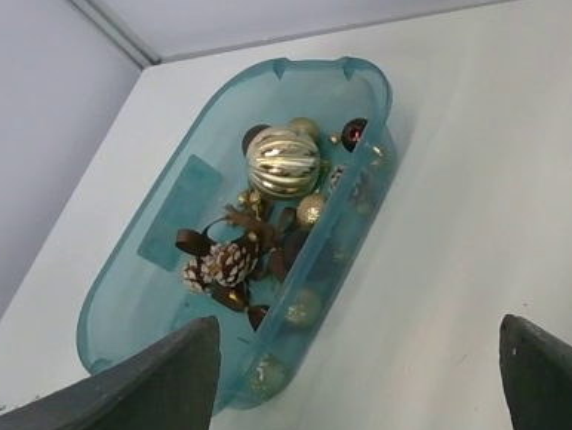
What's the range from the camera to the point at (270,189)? 0.588m
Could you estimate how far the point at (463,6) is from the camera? 0.655m
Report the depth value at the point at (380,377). 0.455m
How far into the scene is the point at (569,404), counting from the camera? 0.091m
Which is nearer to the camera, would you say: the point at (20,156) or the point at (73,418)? the point at (73,418)
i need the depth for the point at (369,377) 0.460m
